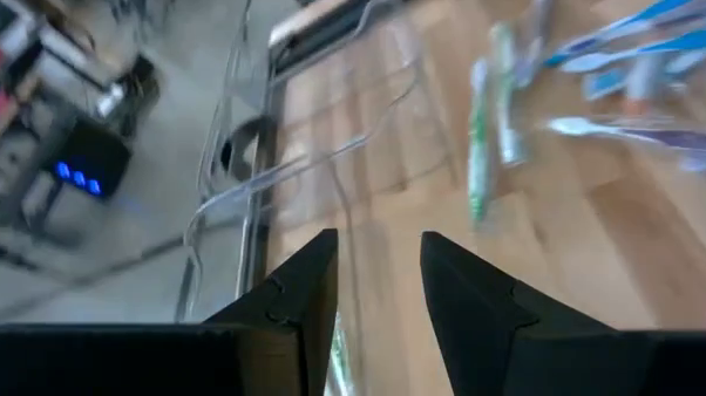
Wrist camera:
Query: What is the up/down distance the TCP must travel in the tool frame to align with the toothbrush at [701, 39]? Answer in centimetres.
Result: Up by 6.4 cm.
Query: From the jaws, how far left or right is the toothbrush at [701, 39]? Answer in centimetres.
Result: Right by 25.2 cm.
Query: the depth at the toothbrush at [701, 39]? Answer in centimetres.
Result: 28.0 cm.
